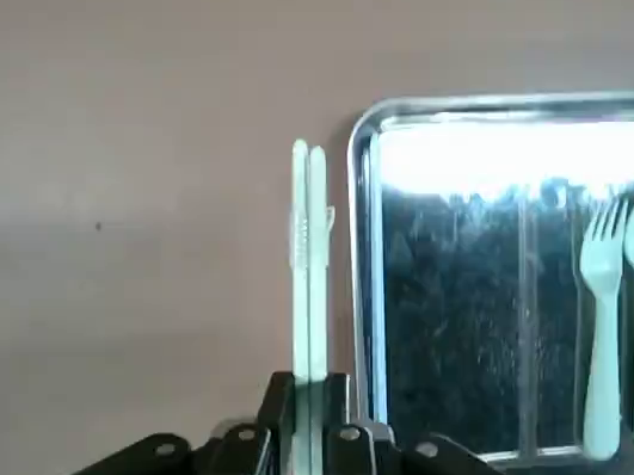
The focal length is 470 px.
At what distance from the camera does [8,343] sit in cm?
26.7

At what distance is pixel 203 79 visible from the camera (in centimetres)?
25.8

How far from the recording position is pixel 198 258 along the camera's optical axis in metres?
0.266

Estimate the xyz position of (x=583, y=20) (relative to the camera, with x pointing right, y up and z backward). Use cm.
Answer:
(15.3, 12.5, -26.1)

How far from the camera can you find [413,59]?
0.260 metres

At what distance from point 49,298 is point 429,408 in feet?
0.746

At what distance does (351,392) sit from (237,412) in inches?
2.70

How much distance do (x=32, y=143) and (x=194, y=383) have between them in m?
0.161

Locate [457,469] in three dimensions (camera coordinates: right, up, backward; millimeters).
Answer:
(29, -48, -93)

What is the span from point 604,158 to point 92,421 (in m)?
0.337

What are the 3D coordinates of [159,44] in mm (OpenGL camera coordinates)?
(-85, 105, -257)

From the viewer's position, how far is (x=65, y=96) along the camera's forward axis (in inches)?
10.15

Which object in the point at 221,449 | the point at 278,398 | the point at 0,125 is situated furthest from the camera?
the point at 0,125

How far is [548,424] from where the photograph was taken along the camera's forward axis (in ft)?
0.895

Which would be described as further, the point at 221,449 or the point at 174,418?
the point at 174,418

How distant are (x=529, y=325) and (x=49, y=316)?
278 mm

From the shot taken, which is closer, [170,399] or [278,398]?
[278,398]

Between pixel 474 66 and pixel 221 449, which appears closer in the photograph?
pixel 221 449

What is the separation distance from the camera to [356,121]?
0.858 feet

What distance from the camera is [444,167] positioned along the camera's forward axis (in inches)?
10.26

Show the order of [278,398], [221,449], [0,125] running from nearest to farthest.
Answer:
[221,449] < [278,398] < [0,125]

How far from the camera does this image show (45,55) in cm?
25.6

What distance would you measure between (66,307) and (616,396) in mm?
329
